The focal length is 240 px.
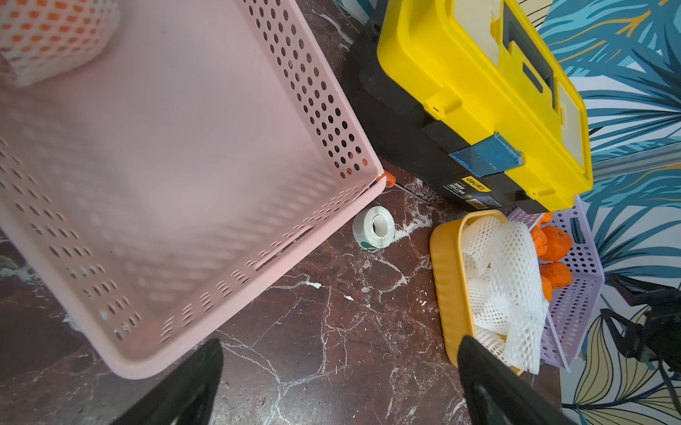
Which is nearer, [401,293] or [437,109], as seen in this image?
[437,109]

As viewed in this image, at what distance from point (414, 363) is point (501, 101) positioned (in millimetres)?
337

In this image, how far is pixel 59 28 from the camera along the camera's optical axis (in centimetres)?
16.9

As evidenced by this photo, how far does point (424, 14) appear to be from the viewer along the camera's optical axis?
0.626 feet

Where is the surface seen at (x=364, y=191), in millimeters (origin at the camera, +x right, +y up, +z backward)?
(25, 20, -249)

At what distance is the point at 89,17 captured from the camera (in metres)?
0.183

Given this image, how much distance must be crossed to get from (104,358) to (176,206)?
128 millimetres

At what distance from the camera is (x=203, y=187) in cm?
24.2

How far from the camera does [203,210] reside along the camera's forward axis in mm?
240

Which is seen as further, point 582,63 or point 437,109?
point 582,63

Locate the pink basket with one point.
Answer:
[236,280]

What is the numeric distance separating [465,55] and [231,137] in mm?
238

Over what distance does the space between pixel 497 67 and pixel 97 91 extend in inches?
14.37

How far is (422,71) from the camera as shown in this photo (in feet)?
0.676

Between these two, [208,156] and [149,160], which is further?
[208,156]

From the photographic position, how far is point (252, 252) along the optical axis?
10.00 inches

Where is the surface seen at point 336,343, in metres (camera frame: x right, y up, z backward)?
(-0.004, -0.152, -0.295)

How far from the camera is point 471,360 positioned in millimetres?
86
